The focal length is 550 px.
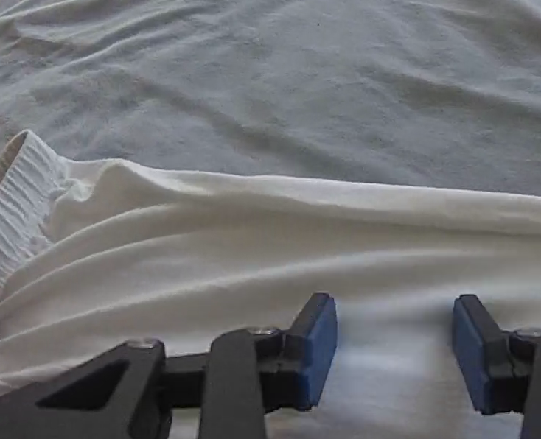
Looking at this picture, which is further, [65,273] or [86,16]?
[86,16]

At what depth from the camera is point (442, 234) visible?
0.18m

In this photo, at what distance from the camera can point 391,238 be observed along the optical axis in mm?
182

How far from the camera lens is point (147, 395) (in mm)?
81

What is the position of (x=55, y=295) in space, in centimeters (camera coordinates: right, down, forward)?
(-7.4, 2.6, 17.7)

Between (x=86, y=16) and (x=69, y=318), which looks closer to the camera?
(x=69, y=318)

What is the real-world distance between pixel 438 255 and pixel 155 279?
0.09 meters

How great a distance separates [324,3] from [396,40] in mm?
64

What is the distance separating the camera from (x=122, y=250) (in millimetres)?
178

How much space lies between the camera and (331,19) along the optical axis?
0.943 ft

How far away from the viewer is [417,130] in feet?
0.71

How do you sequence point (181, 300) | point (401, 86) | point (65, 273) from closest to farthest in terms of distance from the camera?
point (181, 300)
point (65, 273)
point (401, 86)

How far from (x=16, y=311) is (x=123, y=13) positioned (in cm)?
24.2

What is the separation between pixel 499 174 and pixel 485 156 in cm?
1.1

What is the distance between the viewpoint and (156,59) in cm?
29.8

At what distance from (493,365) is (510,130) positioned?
141 mm

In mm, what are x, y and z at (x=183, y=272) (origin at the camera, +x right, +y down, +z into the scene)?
(-27, 16, 169)

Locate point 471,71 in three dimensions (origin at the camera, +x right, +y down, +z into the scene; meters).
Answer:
(0.090, -0.068, 0.232)

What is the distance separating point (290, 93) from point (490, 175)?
0.334ft

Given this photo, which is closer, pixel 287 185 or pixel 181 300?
pixel 181 300

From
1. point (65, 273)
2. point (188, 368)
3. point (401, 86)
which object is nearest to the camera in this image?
point (188, 368)

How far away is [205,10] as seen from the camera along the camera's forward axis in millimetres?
323

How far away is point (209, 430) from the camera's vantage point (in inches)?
2.67
